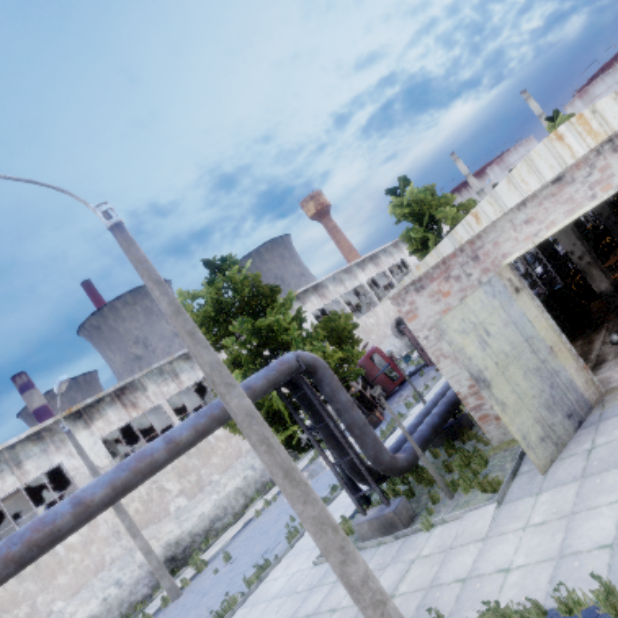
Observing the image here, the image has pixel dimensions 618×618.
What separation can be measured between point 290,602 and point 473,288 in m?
9.59

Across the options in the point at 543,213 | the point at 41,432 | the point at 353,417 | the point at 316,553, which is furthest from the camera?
the point at 41,432

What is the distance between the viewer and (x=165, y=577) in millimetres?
24409

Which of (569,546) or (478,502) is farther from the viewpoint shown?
(478,502)

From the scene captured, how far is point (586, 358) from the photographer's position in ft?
48.1

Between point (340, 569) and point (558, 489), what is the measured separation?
14.9 feet

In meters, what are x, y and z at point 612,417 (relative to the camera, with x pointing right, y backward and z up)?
(6.63, -10.72, -2.38)

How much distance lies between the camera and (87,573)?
27.3 metres

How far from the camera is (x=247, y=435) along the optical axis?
884 centimetres

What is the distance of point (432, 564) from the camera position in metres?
10.9

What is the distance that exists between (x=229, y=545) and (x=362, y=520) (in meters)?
14.6

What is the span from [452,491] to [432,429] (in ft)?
8.77

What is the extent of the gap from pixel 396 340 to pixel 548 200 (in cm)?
3687

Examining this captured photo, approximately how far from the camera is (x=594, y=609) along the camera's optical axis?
6.74 meters

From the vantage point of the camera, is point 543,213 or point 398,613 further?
point 543,213

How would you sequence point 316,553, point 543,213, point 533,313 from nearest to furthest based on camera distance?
point 543,213
point 533,313
point 316,553

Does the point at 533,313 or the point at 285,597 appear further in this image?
the point at 285,597

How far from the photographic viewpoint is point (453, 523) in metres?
11.8

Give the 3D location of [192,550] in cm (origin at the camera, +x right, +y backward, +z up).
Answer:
(-581, -3011, -1256)

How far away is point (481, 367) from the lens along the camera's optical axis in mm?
10811

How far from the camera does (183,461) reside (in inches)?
1260

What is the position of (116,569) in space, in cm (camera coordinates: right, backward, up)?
(-880, -2795, -1229)

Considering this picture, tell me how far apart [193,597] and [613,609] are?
1968 centimetres
